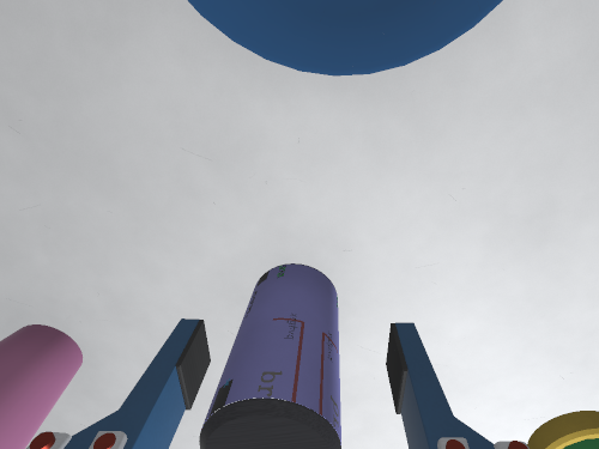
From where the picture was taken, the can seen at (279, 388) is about 14.5 centimeters away.
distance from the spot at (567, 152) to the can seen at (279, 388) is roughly 22.1 centimeters
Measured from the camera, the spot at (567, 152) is 19.8 centimeters away.
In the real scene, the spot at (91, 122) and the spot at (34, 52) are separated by 4.6 centimeters, point to point.
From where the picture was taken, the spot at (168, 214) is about 24.2 centimeters away.
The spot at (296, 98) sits 20.2 centimeters from the camera.
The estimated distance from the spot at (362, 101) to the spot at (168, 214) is 15.4 centimeters.
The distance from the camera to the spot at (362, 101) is 19.8 centimeters.
